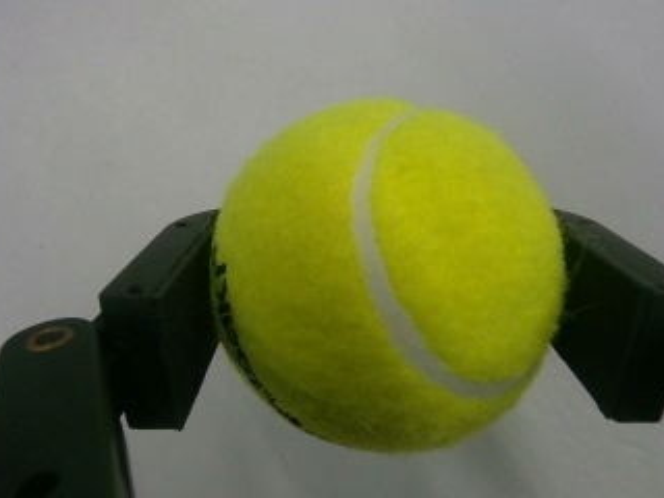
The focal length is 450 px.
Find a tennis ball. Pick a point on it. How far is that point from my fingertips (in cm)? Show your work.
Where the fingertips would meet: pixel (381, 283), depth ≈ 11.2 cm
Tennis ball: pixel (386, 252), depth ≈ 6.4 cm
Ahead = object depth - fingertip depth = 6.4 - 11.2 = -4.8 cm
Right of the fingertips ≈ -0.3 cm
Down from the fingertips ≈ -0.8 cm
Distance = √(ahead² + right² + down²) = √((-4.8)² + (-0.3)² + (-0.8)²) = 4.9 cm
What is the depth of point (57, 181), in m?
0.170
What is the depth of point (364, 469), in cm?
14.0
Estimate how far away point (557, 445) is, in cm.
13.8
